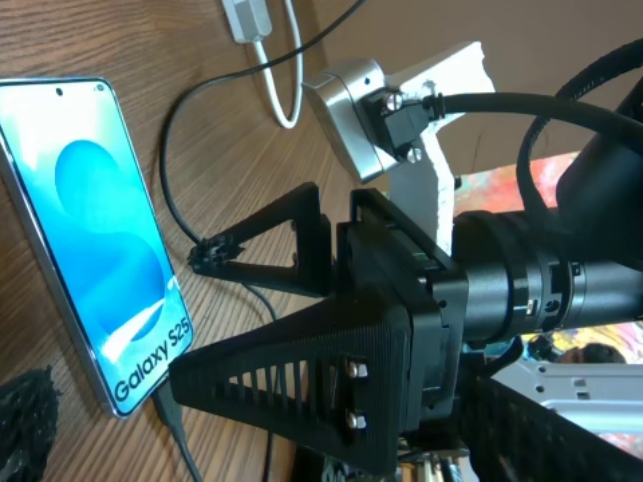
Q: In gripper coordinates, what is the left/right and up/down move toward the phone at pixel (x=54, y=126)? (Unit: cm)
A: 8.5 to the left, then 3.8 up
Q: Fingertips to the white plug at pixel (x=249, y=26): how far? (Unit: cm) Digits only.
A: 35.7
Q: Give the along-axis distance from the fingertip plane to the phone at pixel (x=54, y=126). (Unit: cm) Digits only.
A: 10.5
